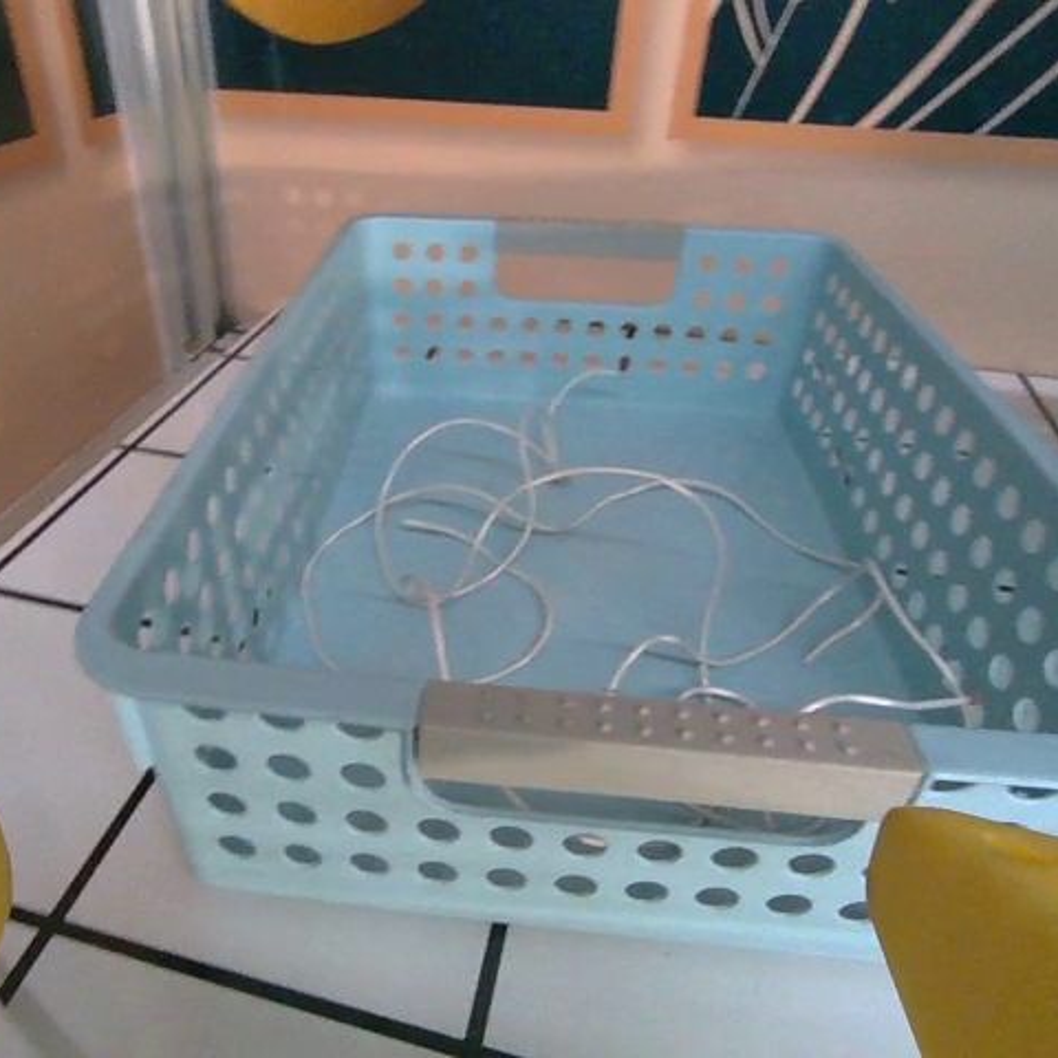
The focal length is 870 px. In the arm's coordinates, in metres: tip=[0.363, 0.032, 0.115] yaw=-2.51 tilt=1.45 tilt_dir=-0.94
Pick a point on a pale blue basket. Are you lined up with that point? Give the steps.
Pale blue basket: at (783, 380)
Spot straight below the gripper: below the picture
Offset right in the picture ≈ 0.158 m
Offset up in the picture ≈ 0.302 m
Picture right, in the arm's axes = (cos(yaw), sin(yaw)) = (cos(-2.51), sin(-2.51)) = (-0.807, -0.590)
Picture up, in the arm's axes = (-sin(yaw), cos(yaw)) = (0.590, -0.807)
Move = offset right × picture right + offset up × picture up = 0.158 × (-0.807, -0.590) + 0.302 × (0.590, -0.807) = (0.051, -0.337) m
Goal = tip + move = (0.363, 0.032) + (0.051, -0.337) = (0.414, -0.305) m
Distance to move = √(0.051² + (-0.337)²) = 0.341 m
Lined up (within 0.02 m)? 0.341 ≥ 0.02, so no
